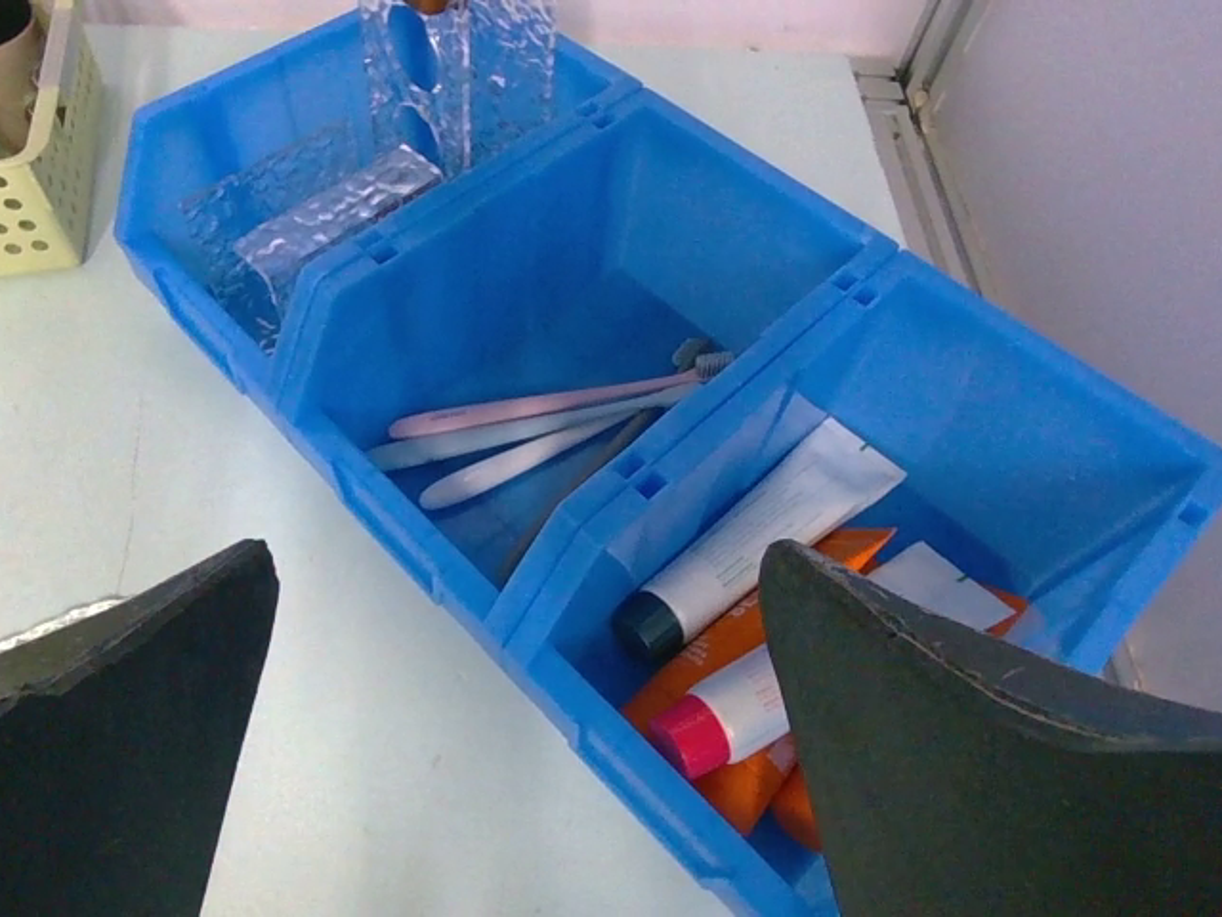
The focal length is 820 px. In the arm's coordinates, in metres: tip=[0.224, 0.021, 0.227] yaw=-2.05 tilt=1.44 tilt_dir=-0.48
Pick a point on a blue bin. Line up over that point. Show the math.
Blue bin: at (1064, 491)
Where the gripper would land: (521, 787)
Error right in the image ≈ 0.235 m
Error up in the image ≈ 0.109 m
Image right, in the arm's axes = (cos(yaw), sin(yaw)) = (cos(-2.05), sin(-2.05)) = (-0.461, -0.887)
Image up, in the arm's axes = (-sin(yaw), cos(yaw)) = (0.887, -0.461)
Move = error right × image right + error up × image up = 0.235 × (-0.461, -0.887) + 0.109 × (0.887, -0.461) = (-0.012, -0.259) m
Target = tip + move = (0.224, 0.021) + (-0.012, -0.259) = (0.212, -0.238) m
Distance to move = √((-0.012)² + (-0.259)²) = 0.259 m
Lined up before the move (within 0.02 m)? 0.259 ≥ 0.02, so no
